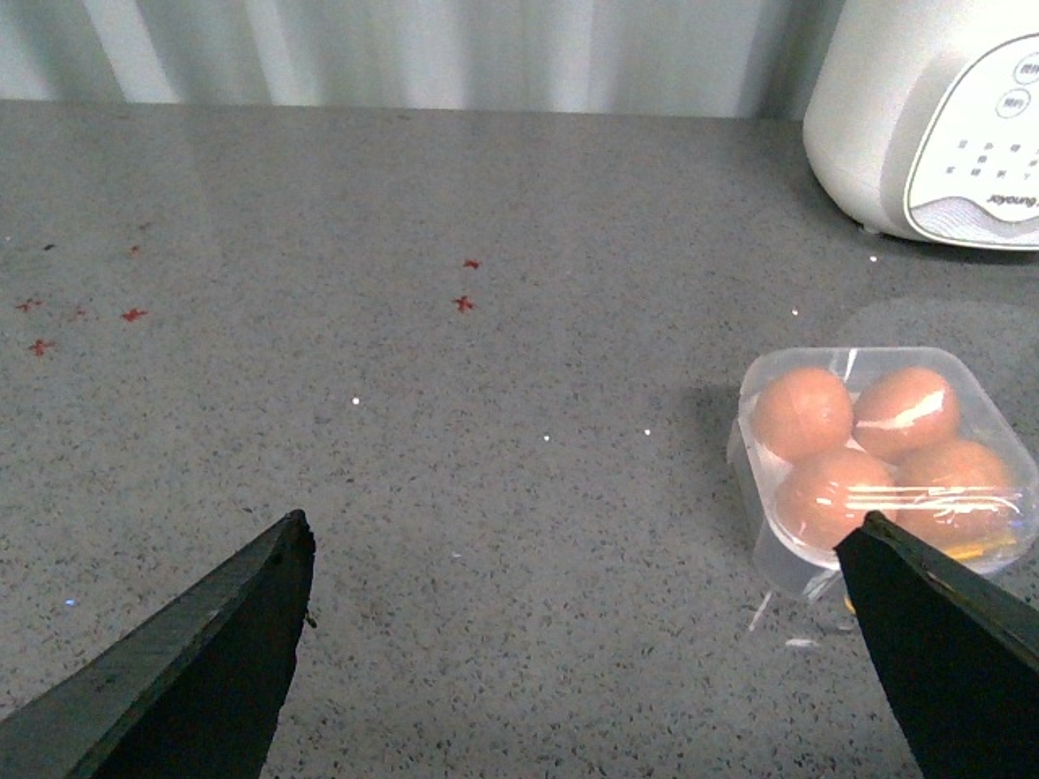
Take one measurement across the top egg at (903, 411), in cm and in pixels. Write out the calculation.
Actual span ≈ 3.4 cm
Edges: (888, 376), (919, 447)
Span in the image = √((919 - 888)² + (447 - 376)²) = 77 px
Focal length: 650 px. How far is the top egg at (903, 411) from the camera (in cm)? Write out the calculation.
Distance from the camera = focal length × actual span / span in the image = 650 × 3.4 / 77 = 28.7 cm
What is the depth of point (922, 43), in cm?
40.1
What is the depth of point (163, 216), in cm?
50.2
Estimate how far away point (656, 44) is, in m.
0.628
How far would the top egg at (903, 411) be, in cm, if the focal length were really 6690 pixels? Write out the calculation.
Distance from the camera = focal length × actual span / span in the image = 6690 × 3.4 / 77 = 295.4 cm
